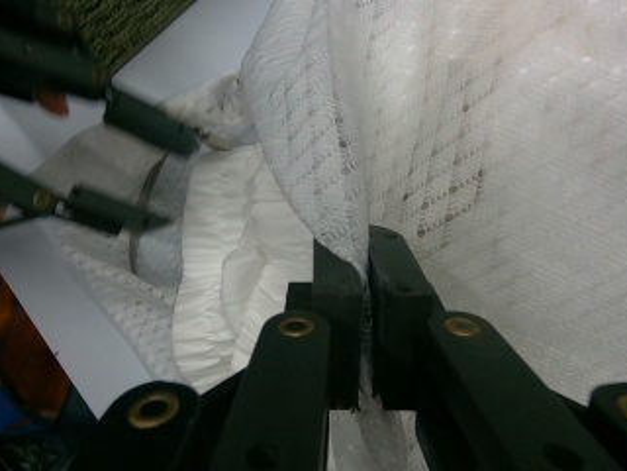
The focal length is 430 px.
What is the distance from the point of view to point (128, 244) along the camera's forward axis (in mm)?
250

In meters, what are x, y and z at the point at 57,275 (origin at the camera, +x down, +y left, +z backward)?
(0.024, 0.153, -0.255)

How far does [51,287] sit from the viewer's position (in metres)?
0.253

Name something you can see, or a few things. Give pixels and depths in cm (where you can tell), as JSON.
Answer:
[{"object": "cloth", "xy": [533, 148]}, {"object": "basket", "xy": [114, 26], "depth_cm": 27.0}]

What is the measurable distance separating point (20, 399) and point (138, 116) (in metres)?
0.244

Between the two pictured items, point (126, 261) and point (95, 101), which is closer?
point (95, 101)

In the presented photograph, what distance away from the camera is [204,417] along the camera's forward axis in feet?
0.198

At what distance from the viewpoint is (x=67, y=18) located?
173 mm

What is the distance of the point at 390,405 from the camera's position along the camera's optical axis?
0.080 metres

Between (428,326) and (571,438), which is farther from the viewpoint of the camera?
(428,326)

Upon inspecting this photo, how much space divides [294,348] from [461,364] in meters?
0.025

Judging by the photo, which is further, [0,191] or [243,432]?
[0,191]

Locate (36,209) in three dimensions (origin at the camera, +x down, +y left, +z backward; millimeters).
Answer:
(-10, 104, -160)

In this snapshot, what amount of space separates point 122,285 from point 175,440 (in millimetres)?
210

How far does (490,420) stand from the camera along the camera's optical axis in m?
0.051

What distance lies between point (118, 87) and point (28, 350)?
0.735 ft

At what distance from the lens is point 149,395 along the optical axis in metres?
0.061

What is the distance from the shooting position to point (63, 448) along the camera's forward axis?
1.048 feet
